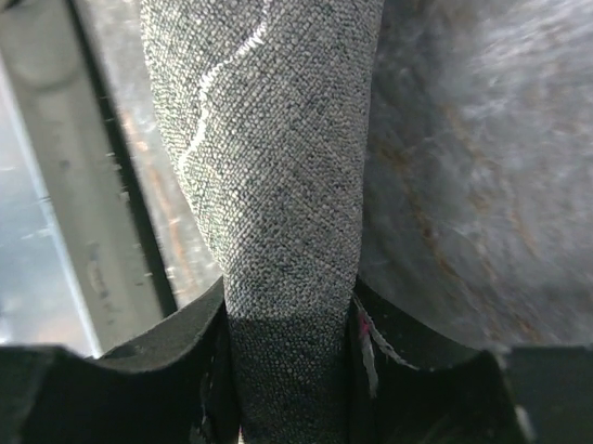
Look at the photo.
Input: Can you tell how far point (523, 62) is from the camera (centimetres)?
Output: 9.7
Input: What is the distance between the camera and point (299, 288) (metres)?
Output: 0.091
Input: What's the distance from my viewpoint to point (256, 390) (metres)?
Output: 0.099
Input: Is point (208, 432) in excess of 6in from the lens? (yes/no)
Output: No
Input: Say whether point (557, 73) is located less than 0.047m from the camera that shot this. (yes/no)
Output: No
